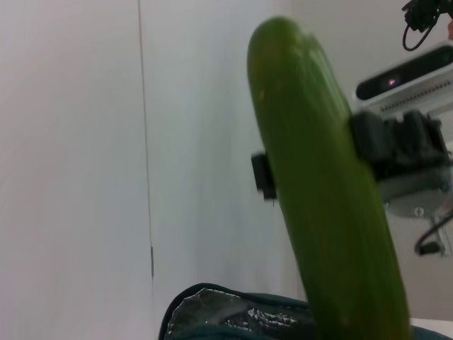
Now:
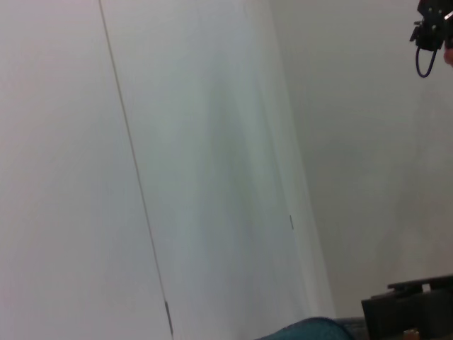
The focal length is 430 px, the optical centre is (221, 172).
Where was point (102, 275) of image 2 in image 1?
[103, 210]
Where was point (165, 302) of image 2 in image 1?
[151, 247]
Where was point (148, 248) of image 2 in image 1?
[145, 195]
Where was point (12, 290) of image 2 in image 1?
[28, 205]
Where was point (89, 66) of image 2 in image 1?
[119, 15]
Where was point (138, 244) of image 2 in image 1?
[136, 190]
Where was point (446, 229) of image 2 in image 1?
[414, 230]
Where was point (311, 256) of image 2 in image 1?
[285, 234]
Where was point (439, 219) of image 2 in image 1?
[410, 220]
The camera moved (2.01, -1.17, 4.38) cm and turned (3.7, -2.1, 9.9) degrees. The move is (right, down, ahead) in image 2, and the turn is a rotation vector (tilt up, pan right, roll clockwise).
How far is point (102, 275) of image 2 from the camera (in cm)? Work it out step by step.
Match in image 1: (103, 210)
Lens distortion: small
Without the rotation = (103, 210) rotated by (-3.7, 2.1, -9.9) degrees = (129, 256)
Shift in x = 129 − 102 = 27 px
Pixels from centre = 129 − 221 = -92 px
Depth = (focal length × move right − pixels from centre × move ahead) / shift = (430 × 2.01 − (-92) × 4.38) / 27 = (864.3 − (-402.96)) / 27 = 1267.26 / 27 = 46.9 cm
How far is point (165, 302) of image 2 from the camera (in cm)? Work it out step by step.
Match in image 1: (151, 247)
Lens distortion: small
Without the rotation = (151, 247) rotated by (-3.7, 2.1, -9.9) degrees = (183, 285)
Shift in x = 183 − 165 = 18 px
Pixels from centre = 183 − 221 = -38 px
Depth = (focal length × move right − pixels from centre × move ahead) / shift = (430 × 2.01 − (-38) × 4.38) / 18 = (864.3 − (-166.44)) / 18 = 1030.74 / 18 = 57.3 cm
